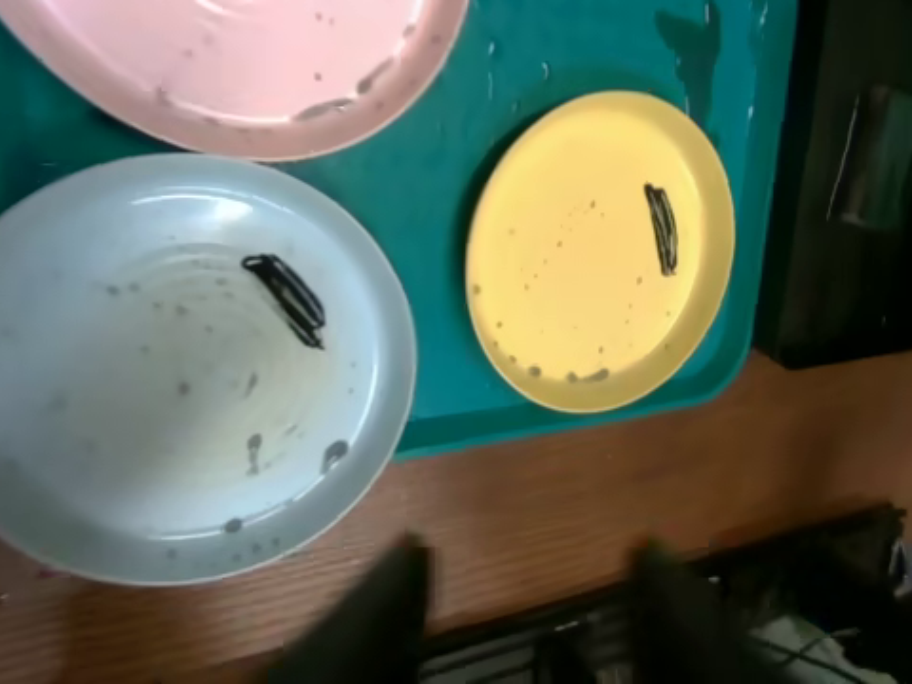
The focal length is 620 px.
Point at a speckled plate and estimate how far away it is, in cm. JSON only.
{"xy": [160, 439], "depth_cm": 27.2}
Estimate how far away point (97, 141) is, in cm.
24.8
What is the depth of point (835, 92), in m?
0.43
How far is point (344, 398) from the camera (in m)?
0.32
